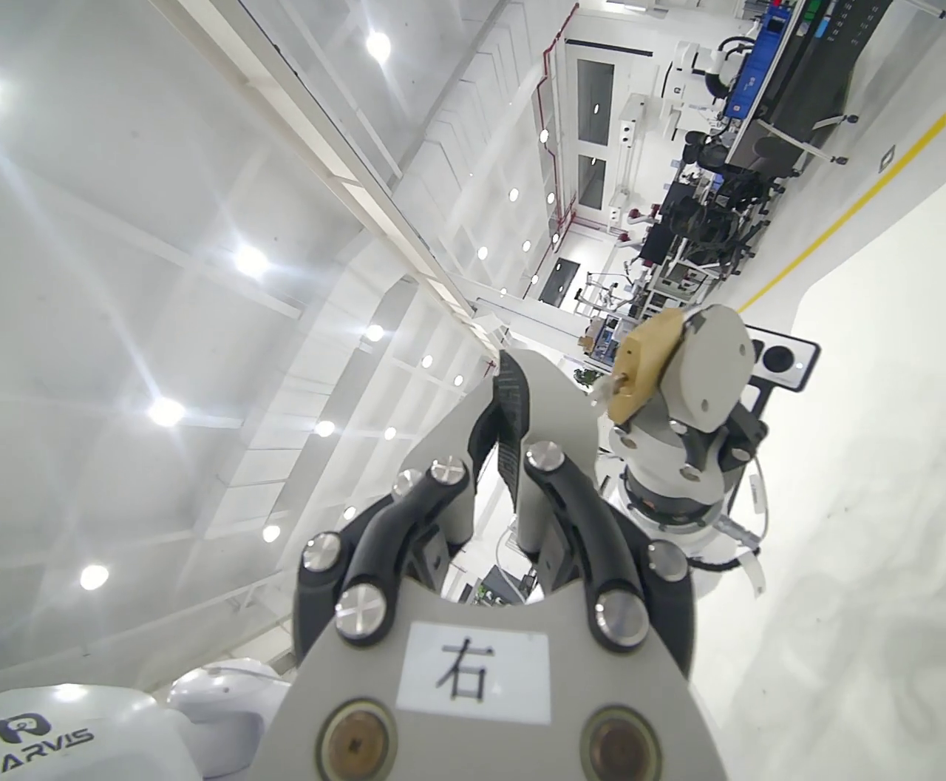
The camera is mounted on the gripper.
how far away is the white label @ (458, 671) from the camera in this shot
about 5.1 cm
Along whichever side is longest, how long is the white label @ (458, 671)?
about 2.2 cm
